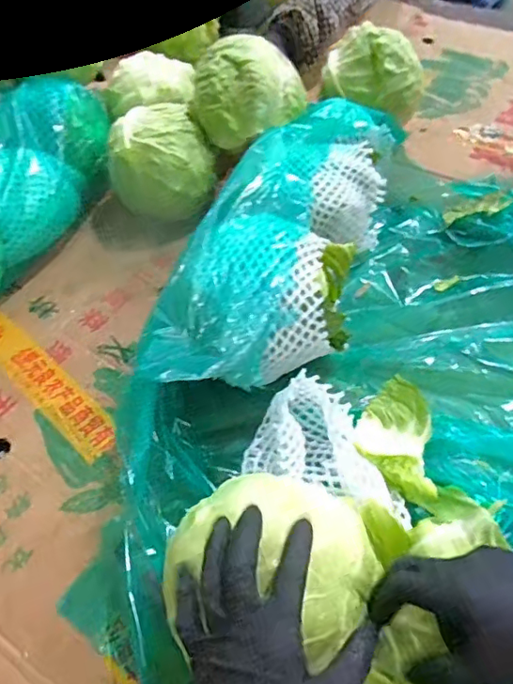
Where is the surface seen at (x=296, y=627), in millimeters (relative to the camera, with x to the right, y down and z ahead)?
(22, 160, 306)

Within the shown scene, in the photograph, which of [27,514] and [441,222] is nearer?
[27,514]

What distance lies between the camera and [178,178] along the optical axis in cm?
69.1

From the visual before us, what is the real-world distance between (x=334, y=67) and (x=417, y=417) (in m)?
0.520

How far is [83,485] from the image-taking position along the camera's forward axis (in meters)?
0.538

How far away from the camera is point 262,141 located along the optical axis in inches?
24.25

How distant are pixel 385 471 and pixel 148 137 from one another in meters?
0.480

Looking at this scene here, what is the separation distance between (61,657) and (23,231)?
46.5 centimetres

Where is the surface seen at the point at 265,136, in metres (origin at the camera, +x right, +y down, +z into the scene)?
(0.010, -0.234, 0.623)

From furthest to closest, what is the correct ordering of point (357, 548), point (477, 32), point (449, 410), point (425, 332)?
point (477, 32), point (425, 332), point (449, 410), point (357, 548)

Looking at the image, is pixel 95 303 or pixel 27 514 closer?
pixel 27 514

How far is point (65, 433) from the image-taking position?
0.573 metres

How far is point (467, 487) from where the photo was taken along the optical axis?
49.6cm

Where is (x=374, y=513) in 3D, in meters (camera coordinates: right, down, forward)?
(0.089, 0.130, 0.415)

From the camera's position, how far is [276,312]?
0.499 metres

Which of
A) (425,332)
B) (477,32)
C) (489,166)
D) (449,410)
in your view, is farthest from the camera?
(477,32)

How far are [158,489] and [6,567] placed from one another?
0.151 metres

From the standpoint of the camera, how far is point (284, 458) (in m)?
0.483

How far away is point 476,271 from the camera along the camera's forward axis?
2.203ft

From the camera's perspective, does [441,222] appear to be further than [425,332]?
Yes

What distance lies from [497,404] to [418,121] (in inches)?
21.22

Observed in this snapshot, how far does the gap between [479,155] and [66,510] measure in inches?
29.50

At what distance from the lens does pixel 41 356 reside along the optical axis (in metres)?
0.630
